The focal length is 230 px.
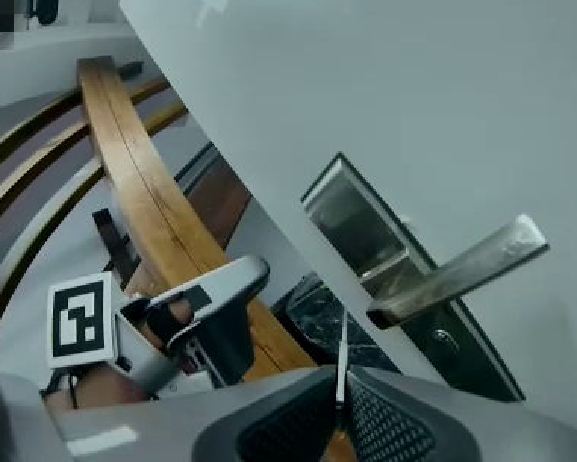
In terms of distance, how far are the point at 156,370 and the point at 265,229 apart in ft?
7.371

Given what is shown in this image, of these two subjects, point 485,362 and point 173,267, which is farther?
point 173,267

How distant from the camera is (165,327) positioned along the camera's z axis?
0.178m

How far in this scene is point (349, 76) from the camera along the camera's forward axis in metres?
0.169

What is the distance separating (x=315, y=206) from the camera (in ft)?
0.751

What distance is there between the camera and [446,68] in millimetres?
117

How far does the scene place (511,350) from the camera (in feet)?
0.420

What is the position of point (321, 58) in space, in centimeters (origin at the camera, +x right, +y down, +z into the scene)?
(2.1, -15.2, 17.9)

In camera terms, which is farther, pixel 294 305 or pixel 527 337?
pixel 294 305

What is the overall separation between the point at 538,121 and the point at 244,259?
24.8cm

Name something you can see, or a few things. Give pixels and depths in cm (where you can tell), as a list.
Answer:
- lever handle [468,264]: 9.7 cm
- lock plate [368,238]: 19.6 cm
- key [341,367]

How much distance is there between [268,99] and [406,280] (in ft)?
0.750

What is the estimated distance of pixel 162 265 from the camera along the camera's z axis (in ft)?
1.655

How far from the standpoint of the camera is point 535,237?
0.219ft

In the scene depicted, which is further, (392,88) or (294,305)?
(294,305)

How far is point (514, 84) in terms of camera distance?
89 mm

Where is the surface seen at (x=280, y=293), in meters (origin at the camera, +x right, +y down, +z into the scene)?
(-0.086, 0.593, 2.185)

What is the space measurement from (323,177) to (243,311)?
0.496 feet
